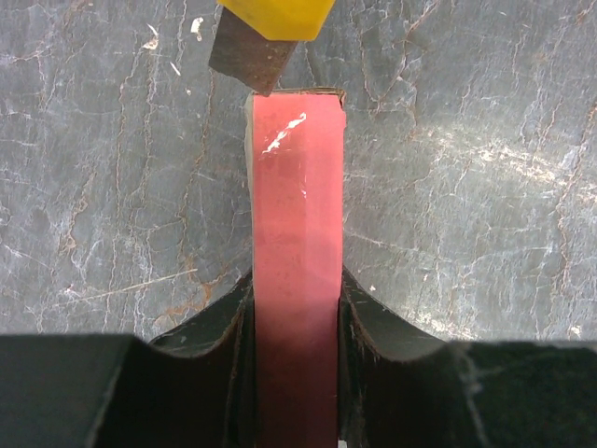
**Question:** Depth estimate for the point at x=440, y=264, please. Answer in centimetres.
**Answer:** 17.6 centimetres.

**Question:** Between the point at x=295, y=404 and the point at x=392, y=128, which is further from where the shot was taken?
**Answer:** The point at x=392, y=128.

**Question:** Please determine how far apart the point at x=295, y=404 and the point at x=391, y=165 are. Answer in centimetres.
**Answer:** 11.5 centimetres.

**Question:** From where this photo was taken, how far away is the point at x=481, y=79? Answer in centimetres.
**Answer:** 16.3 centimetres.

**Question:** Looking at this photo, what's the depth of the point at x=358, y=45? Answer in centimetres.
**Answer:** 16.9 centimetres.

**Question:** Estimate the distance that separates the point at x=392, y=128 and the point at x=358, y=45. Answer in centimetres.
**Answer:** 4.1 centimetres.

